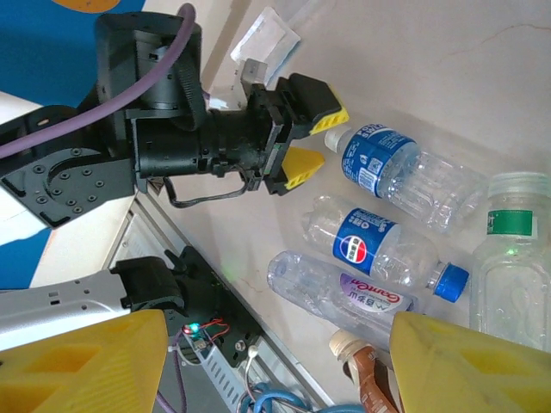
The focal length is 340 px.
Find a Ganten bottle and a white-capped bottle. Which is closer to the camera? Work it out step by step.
Ganten bottle: pixel (344, 292), depth ≈ 31.4 cm
White-capped bottle: pixel (512, 258), depth ≈ 23.9 cm
Comparison: 23.9 < 31.4
Closer to the camera: white-capped bottle
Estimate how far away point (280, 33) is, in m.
0.499
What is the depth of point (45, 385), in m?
0.059
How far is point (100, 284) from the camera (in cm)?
36.7
